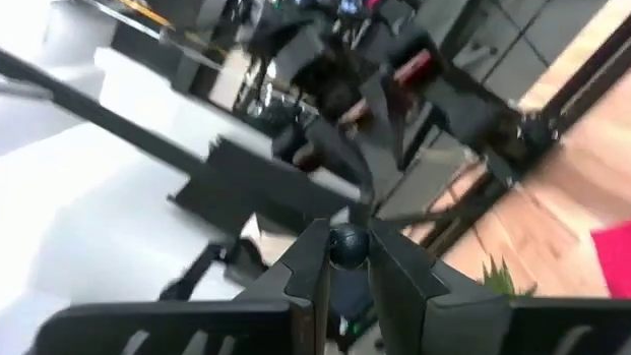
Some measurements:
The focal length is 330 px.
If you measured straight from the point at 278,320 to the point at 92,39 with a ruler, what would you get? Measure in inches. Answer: Around 156.0 inches.
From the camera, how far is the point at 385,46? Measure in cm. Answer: Looks like 29.6 centimetres.
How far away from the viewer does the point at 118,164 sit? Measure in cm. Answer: That's 313.2 centimetres.
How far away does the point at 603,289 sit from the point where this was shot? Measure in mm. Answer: Its depth is about 391 millimetres.
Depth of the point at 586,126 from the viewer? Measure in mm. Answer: Depth: 529 millimetres.
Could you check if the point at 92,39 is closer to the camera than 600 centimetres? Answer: Yes
